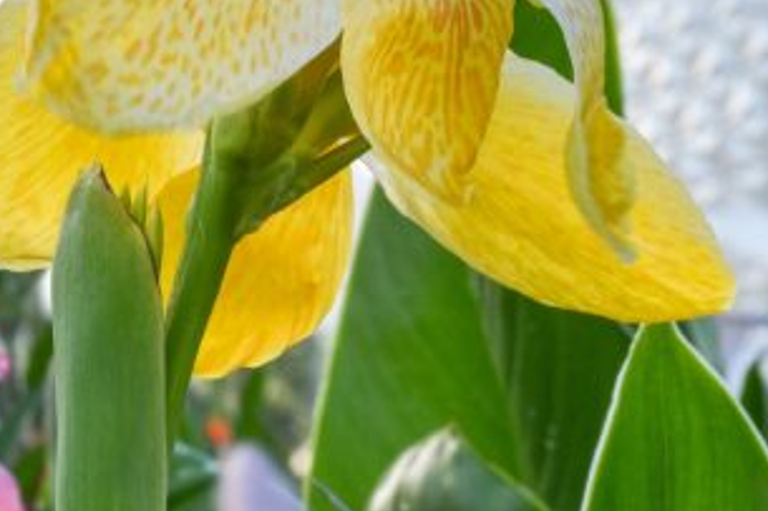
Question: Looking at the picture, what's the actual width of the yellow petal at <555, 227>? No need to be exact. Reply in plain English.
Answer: In reality, the yellow petal at <555, 227> is 29 millimeters wide.

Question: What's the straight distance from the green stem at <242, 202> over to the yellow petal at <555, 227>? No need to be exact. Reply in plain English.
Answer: Measured in 3D, the distance from the green stem at <242, 202> to the yellow petal at <555, 227> is 47 millimeters.

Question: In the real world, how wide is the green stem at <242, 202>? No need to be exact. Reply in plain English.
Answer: The estimated width of the green stem at <242, 202> is 11 millimeters.

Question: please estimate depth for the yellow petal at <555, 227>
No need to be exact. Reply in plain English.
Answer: The yellow petal at <555, 227> appears at a camera distance of 501 millimeters.

